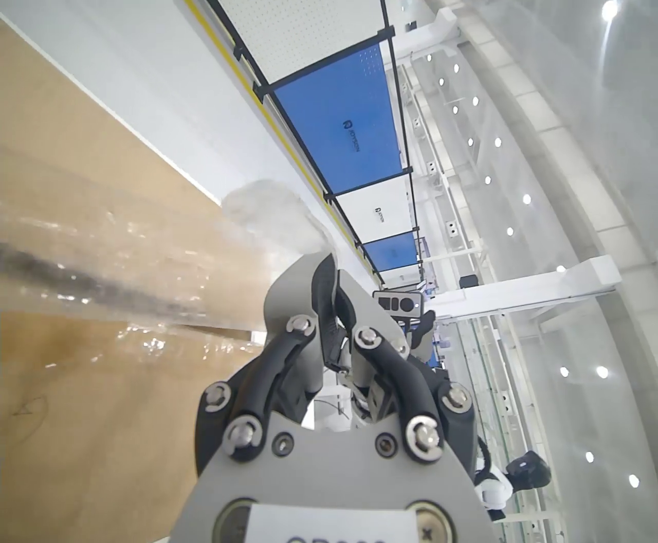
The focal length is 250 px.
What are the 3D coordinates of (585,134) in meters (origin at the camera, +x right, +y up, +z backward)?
(5.375, 2.956, -4.788)

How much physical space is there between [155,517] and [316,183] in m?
3.209

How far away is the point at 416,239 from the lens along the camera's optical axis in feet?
14.915

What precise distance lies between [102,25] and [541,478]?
124.59 inches

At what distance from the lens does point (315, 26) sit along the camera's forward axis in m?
1.666

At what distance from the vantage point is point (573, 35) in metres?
3.914

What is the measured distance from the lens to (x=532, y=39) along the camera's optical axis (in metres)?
4.755

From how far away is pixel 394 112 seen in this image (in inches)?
91.72

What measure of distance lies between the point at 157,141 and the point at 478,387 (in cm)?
918.0

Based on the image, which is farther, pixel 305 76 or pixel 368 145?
pixel 368 145

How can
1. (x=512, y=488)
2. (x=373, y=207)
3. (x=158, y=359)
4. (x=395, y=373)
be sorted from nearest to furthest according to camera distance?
(x=395, y=373) → (x=158, y=359) → (x=512, y=488) → (x=373, y=207)

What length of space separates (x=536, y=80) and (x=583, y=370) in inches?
269.74

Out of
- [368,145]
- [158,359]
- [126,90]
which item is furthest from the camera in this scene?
[368,145]

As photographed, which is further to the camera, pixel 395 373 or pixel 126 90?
pixel 126 90

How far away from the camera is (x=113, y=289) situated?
0.128m

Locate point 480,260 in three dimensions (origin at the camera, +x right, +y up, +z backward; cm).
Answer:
(412.2, 30.7, -698.5)

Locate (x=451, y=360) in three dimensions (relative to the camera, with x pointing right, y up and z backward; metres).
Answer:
(3.511, -2.704, -7.424)

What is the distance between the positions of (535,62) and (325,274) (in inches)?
320.72

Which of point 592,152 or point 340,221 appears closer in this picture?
point 340,221

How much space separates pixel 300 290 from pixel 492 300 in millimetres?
6615

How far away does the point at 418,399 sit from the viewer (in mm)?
70

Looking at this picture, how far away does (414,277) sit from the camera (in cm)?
628.8

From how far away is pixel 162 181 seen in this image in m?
0.176
